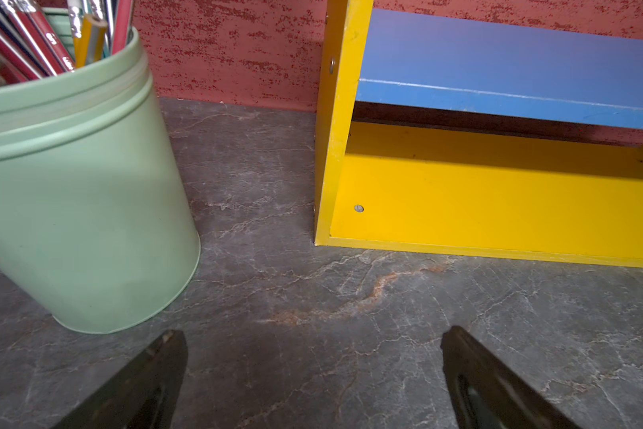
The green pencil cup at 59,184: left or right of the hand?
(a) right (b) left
b

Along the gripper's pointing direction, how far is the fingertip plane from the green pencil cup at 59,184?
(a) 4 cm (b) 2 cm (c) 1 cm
a

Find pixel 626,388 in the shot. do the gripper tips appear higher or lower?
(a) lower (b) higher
b

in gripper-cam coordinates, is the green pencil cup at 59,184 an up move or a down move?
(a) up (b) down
a

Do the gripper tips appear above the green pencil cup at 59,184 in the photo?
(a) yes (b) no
b

